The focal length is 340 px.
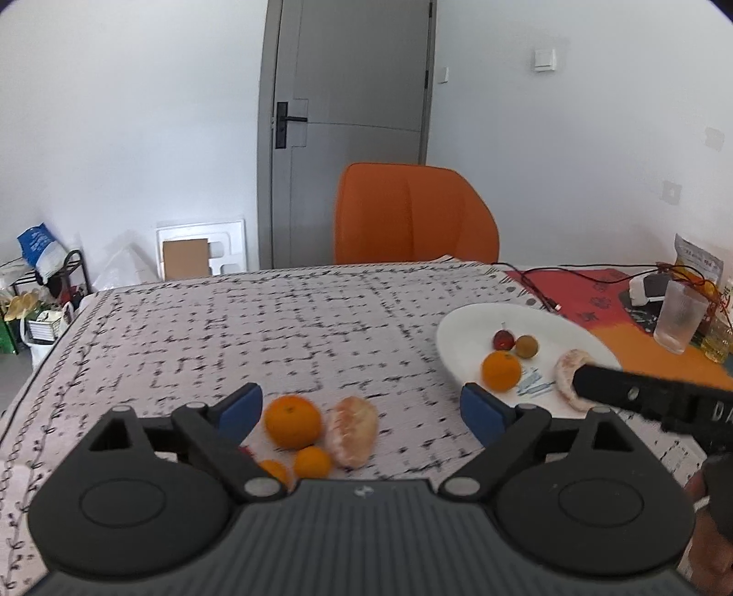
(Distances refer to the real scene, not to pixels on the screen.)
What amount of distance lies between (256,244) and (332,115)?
75.0 centimetres

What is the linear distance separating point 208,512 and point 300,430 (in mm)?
179

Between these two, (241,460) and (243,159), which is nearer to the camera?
(241,460)

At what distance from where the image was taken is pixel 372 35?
131.3 centimetres

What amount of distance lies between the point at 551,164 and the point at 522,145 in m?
0.163

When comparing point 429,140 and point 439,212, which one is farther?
point 429,140

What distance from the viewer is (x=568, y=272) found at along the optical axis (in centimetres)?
65.2

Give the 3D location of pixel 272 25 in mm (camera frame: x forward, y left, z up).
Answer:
(1152, 430, 1318)

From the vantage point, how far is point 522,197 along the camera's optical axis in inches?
43.31

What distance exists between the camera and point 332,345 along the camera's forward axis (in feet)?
1.128

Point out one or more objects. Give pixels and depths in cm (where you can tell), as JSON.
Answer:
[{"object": "small rack", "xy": [43, 283]}, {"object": "black-and-white patterned tablecloth", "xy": [274, 329], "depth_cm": 36.5}, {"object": "orange chair", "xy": [414, 215], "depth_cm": 84.9}, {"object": "grey door", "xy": [348, 129], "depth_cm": 152.2}, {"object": "drinking glass", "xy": [679, 316]}]

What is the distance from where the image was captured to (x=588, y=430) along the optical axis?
0.073 metres

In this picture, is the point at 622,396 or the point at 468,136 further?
the point at 468,136

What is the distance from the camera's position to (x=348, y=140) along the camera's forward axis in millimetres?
1548

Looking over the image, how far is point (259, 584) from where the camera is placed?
0.035 m

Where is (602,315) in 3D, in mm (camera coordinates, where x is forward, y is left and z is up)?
(475, -406, -16)

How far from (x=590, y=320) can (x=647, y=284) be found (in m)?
0.212

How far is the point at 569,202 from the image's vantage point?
0.890 metres
